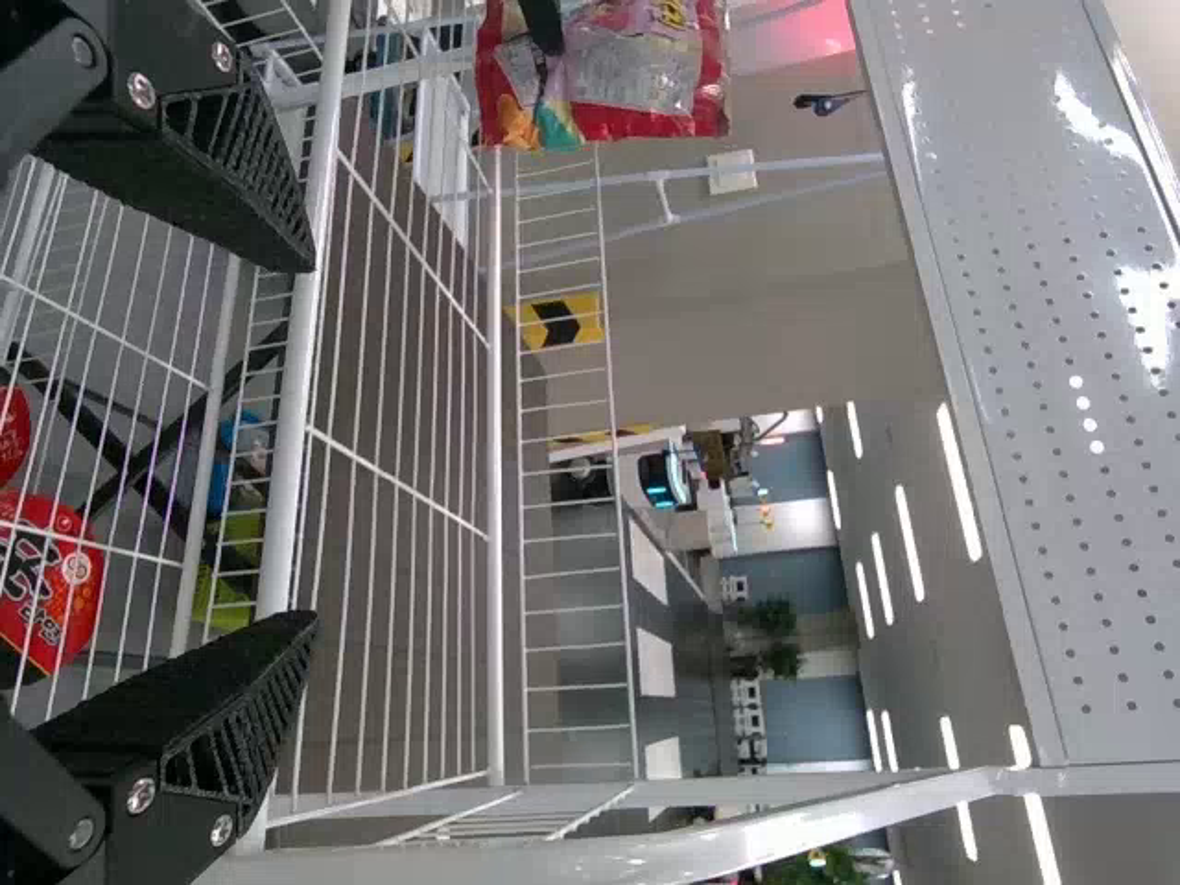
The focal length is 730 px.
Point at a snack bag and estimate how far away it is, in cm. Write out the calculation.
Pixel: (640, 69)
Endpoints: (476, 74), (725, 74)
Apparent size = 725 − 476 = 249 px
Actual size ≈ 20.6 cm
Distance from the camera = focal length × actual size ÷ apparent size = 730 × 20.6 ÷ 249 = 60.4 cm
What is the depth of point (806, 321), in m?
1.844
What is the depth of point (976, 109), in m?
0.588
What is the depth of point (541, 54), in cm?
58.7
